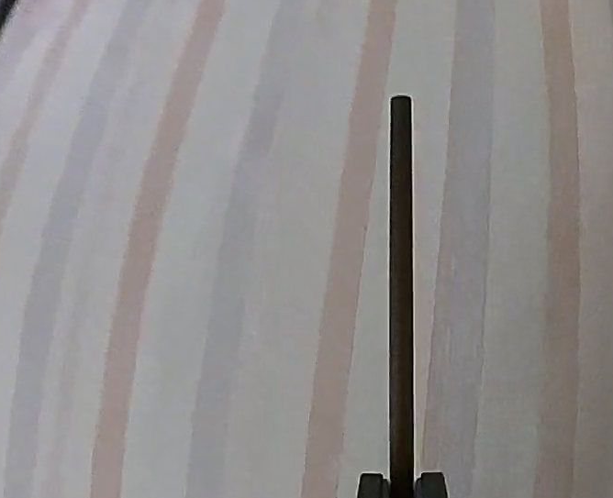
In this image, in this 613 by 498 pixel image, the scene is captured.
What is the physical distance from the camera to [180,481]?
16.3 centimetres

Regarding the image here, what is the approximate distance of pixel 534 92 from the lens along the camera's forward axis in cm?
19.0

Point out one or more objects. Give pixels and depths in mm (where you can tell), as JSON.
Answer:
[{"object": "dark chopstick", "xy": [402, 289]}, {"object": "striped mat", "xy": [172, 271], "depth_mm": 189}]

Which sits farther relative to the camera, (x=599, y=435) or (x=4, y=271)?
(x=4, y=271)

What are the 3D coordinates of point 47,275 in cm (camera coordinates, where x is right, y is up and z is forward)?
(-9.9, -0.7, 19.9)

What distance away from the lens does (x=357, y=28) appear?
0.699 feet

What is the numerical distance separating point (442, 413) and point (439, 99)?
110mm

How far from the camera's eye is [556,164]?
0.178 metres

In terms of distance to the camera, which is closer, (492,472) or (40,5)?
(492,472)

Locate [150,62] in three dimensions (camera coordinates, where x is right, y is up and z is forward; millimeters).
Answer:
(-68, 80, 226)

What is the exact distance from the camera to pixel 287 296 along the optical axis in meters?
0.178

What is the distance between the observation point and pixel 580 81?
0.189 metres

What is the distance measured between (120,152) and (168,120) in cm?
2.2

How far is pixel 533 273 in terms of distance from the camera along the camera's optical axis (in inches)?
6.54

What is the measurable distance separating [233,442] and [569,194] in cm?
13.6

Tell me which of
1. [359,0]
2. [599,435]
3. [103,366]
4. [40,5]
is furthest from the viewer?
[40,5]

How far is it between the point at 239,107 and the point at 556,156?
116 mm

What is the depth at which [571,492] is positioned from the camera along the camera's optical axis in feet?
0.460
